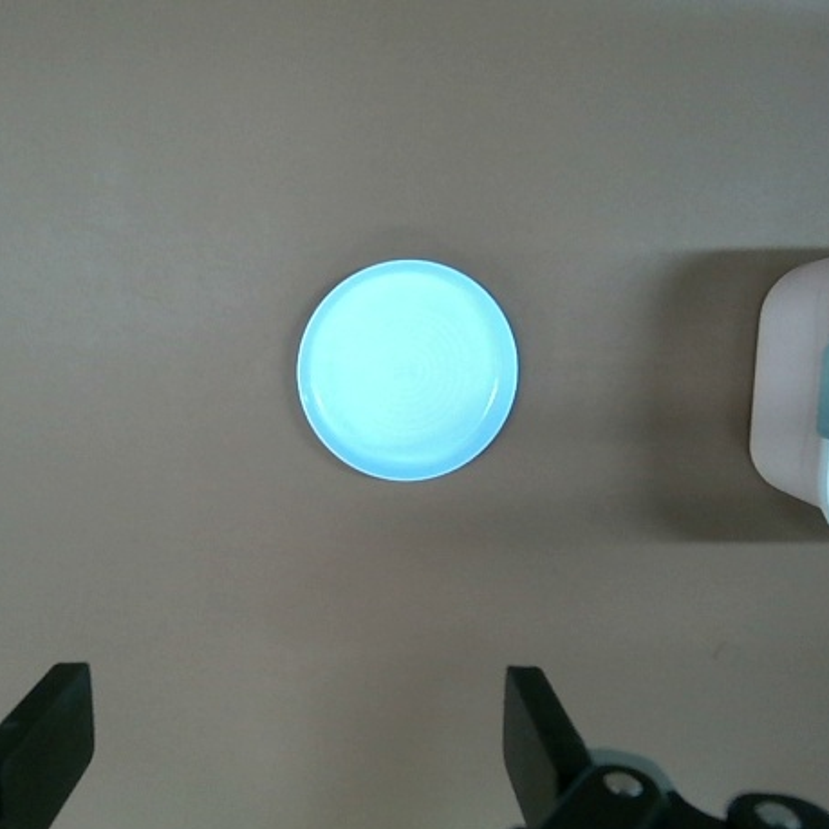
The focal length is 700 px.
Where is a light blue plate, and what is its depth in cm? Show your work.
Location: (409, 371)
Edges: (297, 371), (519, 371)
Size in the image = 519 − 297 = 222 px
True size ≈ 18.7 cm
Depth = focal length × true size / size in the image = 700 × 18.7 / 222 = 59.0 cm
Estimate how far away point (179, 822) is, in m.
0.672
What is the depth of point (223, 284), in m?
0.598
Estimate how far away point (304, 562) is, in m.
0.634
